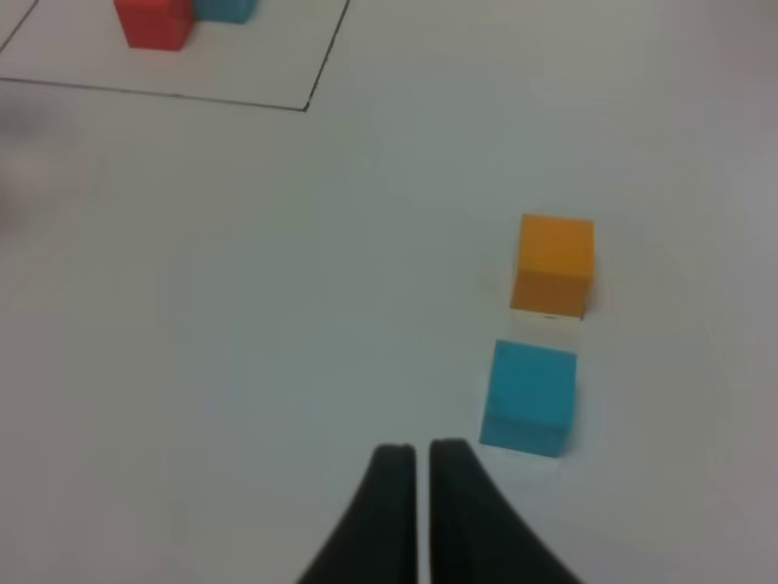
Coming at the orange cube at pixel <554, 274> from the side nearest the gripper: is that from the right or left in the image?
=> Left.
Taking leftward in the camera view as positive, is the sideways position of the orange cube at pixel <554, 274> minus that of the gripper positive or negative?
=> Negative.
